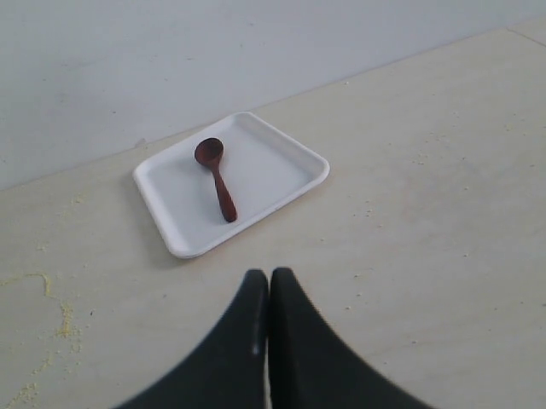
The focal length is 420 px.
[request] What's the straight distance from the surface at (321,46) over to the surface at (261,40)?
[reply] roughly 9.1 centimeters
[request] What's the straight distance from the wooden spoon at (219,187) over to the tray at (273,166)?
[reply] roughly 7.2 centimeters
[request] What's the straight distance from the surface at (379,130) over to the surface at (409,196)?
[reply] roughly 13.5 centimeters
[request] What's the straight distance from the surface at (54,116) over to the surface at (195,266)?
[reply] roughly 40.2 centimeters
